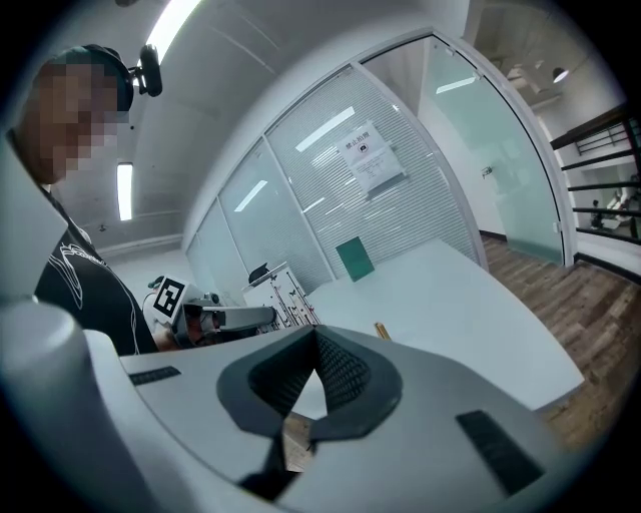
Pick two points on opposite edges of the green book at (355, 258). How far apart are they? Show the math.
True size ~ 16.3 cm
Edge pixels: (344, 264), (366, 253)
Apparent size = sqrt((366 - 344)**2 + (264 - 253)**2) = 25 px
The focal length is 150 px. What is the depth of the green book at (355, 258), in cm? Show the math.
Depth = focal length * true size / apparent size = 150 * 16.3 / 25 = 97.8 cm
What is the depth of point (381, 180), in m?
0.966
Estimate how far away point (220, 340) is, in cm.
19.8
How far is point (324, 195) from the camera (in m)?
1.195
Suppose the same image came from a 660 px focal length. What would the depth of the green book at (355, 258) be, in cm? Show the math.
Depth = focal length * true size / apparent size = 660 * 16.3 / 25 = 430.3 cm
